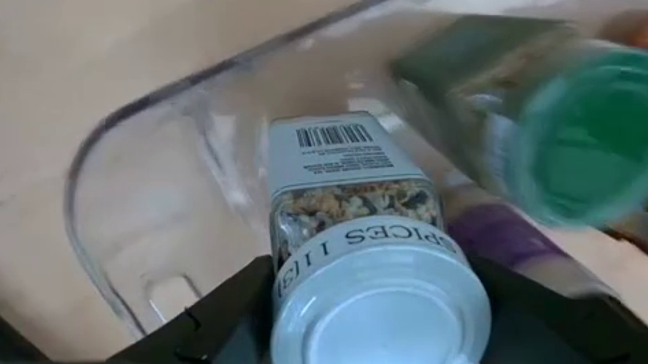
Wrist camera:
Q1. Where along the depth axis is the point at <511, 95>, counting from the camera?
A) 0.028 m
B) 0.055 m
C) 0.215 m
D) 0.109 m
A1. D

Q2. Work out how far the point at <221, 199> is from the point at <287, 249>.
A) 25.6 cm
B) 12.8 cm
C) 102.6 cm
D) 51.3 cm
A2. B

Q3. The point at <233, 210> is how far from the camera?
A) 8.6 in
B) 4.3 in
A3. A

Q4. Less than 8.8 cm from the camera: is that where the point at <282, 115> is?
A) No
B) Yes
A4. A

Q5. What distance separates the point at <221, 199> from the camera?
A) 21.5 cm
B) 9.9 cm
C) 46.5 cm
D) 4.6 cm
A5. A

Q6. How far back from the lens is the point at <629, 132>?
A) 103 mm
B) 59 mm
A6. A

